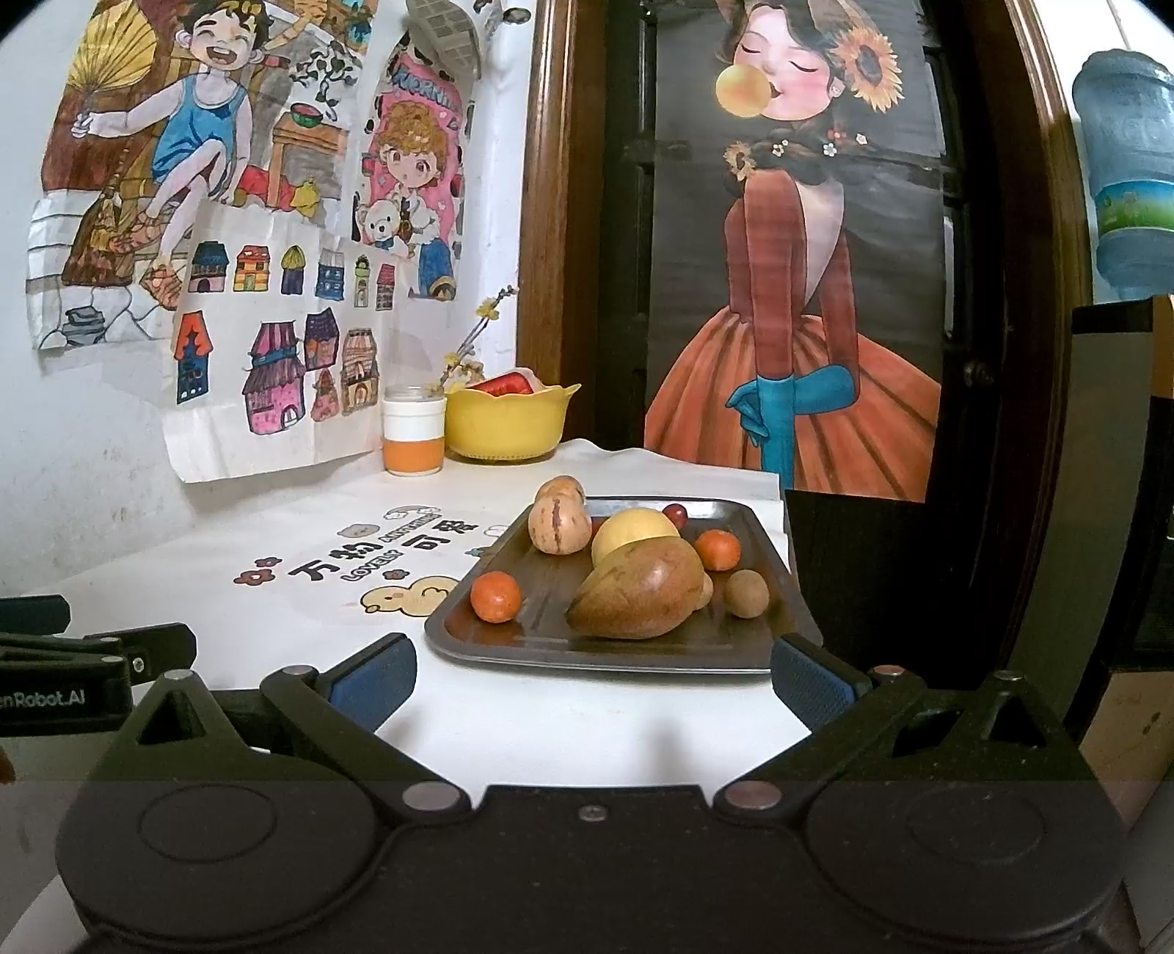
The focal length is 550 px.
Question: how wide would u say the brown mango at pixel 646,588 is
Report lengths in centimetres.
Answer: approx. 5 cm

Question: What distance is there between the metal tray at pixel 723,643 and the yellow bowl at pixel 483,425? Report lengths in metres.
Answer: approx. 0.50 m

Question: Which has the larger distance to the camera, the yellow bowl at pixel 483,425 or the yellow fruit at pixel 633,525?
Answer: the yellow bowl

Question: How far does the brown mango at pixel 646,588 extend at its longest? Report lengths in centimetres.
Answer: approx. 8 cm

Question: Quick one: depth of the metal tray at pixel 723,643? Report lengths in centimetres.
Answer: approx. 28 cm

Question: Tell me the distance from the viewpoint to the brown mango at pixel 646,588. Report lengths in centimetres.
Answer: approx. 27 cm

